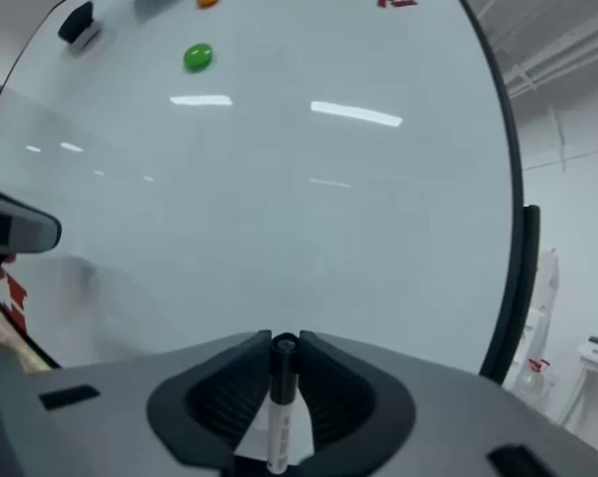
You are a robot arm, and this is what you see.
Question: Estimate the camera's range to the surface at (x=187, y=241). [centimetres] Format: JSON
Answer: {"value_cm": 14.1}

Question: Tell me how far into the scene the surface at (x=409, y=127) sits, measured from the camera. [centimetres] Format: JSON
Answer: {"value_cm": 15.0}

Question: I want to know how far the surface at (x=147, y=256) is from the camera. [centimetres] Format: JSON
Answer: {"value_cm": 13.9}

